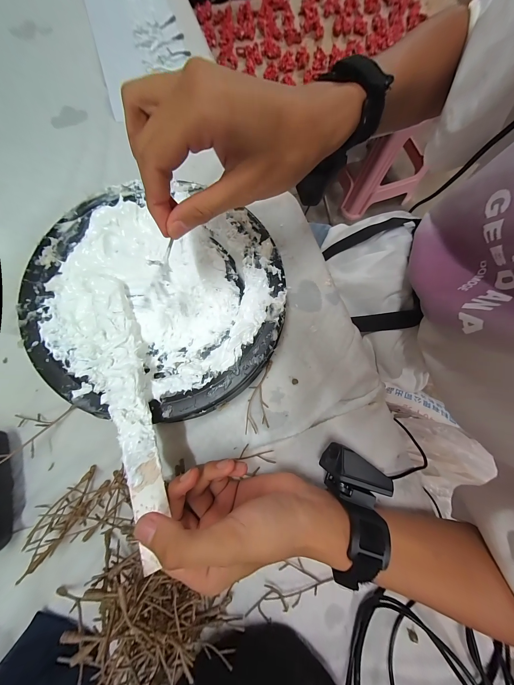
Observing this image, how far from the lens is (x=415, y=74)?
0.23 meters

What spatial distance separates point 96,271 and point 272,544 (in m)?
0.30

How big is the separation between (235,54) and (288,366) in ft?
3.16

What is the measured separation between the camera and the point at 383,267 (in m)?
0.36

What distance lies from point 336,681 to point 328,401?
0.25 m

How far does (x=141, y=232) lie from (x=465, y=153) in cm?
36.9

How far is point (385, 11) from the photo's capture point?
2.382ft

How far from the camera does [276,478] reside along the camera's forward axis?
8.30 inches

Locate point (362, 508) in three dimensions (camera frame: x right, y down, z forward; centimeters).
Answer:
(9.2, 14.6, 20.3)

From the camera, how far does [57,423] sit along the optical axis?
24.8 centimetres

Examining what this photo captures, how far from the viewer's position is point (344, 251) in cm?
40.0

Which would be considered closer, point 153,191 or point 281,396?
point 153,191

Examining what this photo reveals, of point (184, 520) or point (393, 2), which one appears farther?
point (393, 2)

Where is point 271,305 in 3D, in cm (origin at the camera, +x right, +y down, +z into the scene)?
(1.5, -3.9, 24.6)

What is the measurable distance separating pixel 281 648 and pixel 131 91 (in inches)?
18.50

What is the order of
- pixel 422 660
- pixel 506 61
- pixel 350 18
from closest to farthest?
pixel 506 61 < pixel 422 660 < pixel 350 18

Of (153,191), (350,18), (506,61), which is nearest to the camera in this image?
(153,191)

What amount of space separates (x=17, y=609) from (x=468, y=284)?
53.0 centimetres

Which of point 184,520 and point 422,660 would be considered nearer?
point 184,520

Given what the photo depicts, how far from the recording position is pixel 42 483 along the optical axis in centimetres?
23.7

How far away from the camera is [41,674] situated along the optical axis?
18.6 centimetres

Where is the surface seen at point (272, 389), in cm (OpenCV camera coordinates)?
(1.8, 5.4, 26.9)

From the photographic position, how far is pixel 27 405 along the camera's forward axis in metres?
0.25
